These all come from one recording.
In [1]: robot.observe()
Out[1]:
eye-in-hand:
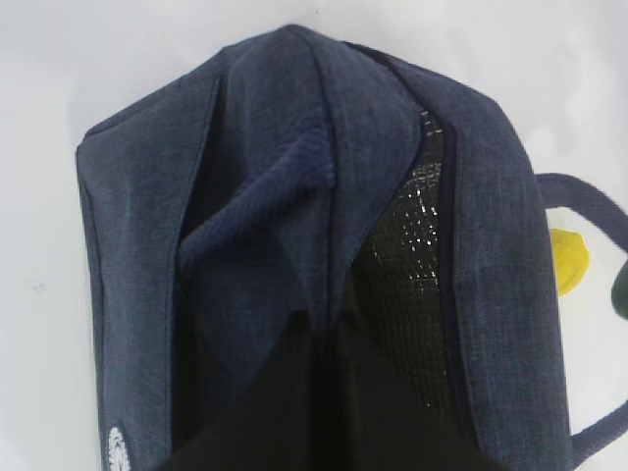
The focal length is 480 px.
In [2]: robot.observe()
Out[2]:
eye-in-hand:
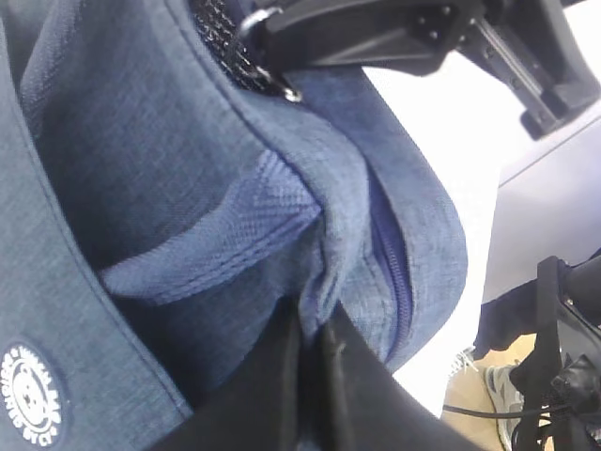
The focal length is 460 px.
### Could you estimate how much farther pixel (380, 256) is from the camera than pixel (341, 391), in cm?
around 5.4 cm

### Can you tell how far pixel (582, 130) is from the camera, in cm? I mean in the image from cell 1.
around 47.1 cm

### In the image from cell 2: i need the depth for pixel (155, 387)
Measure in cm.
around 11.8 cm

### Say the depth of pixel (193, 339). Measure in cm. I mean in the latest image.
around 13.1 cm

